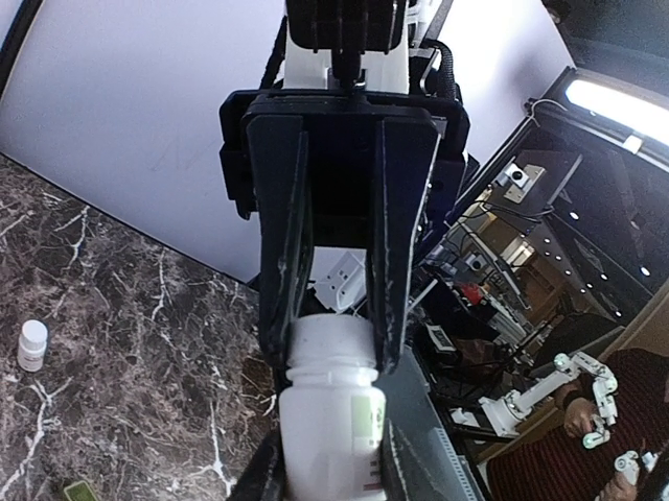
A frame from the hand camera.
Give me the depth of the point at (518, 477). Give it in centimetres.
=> Maybe 82.0 cm.
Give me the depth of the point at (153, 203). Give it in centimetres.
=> Maybe 68.3 cm.
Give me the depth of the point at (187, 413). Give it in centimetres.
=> Maybe 41.2 cm.
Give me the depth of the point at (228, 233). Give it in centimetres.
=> Maybe 76.1 cm.
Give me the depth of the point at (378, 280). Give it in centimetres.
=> Maybe 9.6 cm.
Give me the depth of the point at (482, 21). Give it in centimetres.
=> Maybe 60.3 cm.
